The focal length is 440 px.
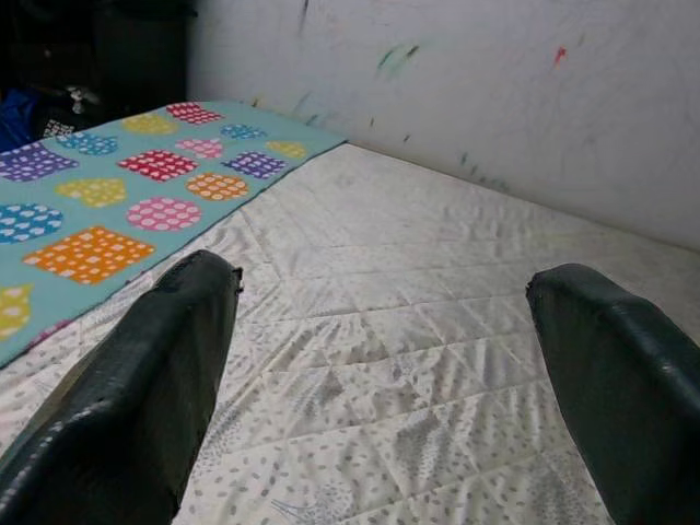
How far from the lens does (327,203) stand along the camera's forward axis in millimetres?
1005

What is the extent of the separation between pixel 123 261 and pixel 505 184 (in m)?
1.06

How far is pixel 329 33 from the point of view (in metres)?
1.32

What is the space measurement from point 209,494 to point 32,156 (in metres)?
0.84

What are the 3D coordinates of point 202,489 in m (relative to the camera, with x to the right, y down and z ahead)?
(-0.141, 0.219, 0.422)

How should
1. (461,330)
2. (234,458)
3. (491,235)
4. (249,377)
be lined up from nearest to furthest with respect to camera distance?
(234,458) → (249,377) → (461,330) → (491,235)

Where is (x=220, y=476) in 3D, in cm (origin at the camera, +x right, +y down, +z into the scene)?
(-12.8, 21.4, 43.5)

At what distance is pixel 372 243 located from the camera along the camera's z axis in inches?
35.23

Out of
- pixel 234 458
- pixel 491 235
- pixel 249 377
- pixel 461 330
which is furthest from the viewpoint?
pixel 491 235

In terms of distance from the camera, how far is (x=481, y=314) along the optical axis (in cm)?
76.5

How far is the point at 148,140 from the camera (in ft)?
3.56

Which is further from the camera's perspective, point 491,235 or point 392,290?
point 491,235

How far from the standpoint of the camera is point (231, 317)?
98 millimetres

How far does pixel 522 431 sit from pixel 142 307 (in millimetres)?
592

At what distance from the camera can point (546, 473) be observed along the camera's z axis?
51.9 centimetres

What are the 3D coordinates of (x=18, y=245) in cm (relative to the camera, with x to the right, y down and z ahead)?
(-50.8, -1.9, 67.8)

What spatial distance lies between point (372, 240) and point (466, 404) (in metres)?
0.41

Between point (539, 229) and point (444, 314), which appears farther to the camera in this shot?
point (539, 229)

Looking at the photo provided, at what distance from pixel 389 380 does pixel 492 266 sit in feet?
1.42

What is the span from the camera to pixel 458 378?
2.035 ft

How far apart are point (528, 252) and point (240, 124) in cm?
87.8

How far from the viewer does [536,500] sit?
48.5cm

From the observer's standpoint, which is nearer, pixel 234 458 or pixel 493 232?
pixel 234 458
